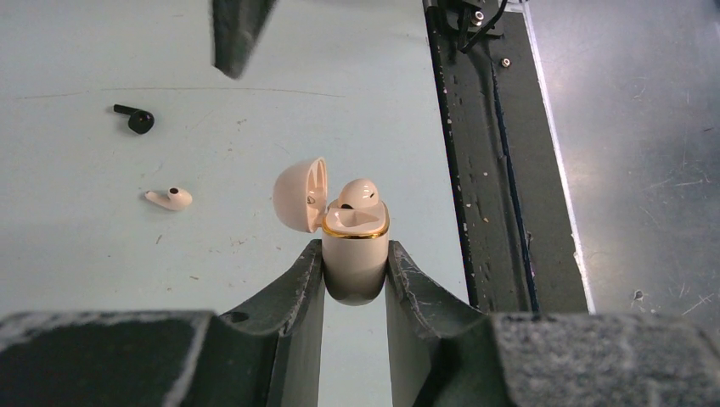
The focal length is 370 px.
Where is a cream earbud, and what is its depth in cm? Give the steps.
Pixel: (178, 198)
Edges: (147, 199), (192, 199)
Size in the image = 192 - 147 = 45 px
Real size ~ 3.2 cm
Distance from the camera = focal length * real size / size in the image = 370 * 3.2 / 45 = 26.3 cm
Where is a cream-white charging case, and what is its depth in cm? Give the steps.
Pixel: (353, 226)
Edges: (299, 163), (381, 285)
Size in the image = sqrt((381 - 299)**2 + (285 - 163)**2) = 147 px
Real size ~ 4.9 cm
Distance from the camera = focal length * real size / size in the image = 370 * 4.9 / 147 = 12.3 cm
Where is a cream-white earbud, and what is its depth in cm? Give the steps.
Pixel: (358, 197)
Edges: (339, 196), (377, 191)
Size in the image = sqrt((377 - 339)**2 + (196 - 191)**2) = 38 px
Real size ~ 1.3 cm
Distance from the camera = focal length * real size / size in the image = 370 * 1.3 / 38 = 12.7 cm
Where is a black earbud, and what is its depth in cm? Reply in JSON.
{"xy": [141, 120], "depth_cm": 26.8}
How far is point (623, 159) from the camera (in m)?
0.406
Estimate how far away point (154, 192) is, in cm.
26.3
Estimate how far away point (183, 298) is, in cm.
25.5
